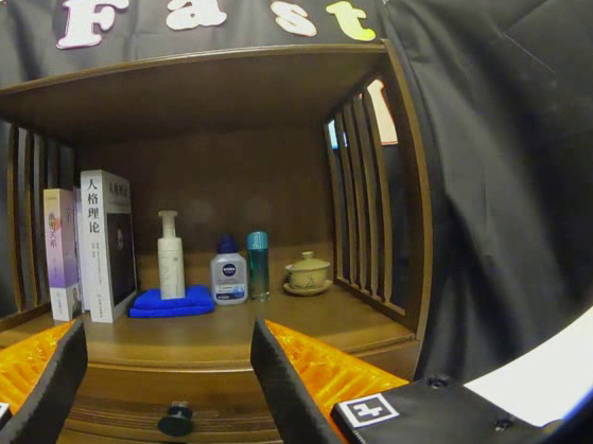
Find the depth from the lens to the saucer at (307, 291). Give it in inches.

~23.6 inches

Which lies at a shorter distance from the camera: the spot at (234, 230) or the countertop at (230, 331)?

The countertop at (230, 331)

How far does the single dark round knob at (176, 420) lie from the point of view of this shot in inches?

~11.6 inches

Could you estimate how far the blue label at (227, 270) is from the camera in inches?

~22.1 inches

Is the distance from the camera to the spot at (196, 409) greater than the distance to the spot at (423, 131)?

No

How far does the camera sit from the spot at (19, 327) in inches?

~13.8 inches

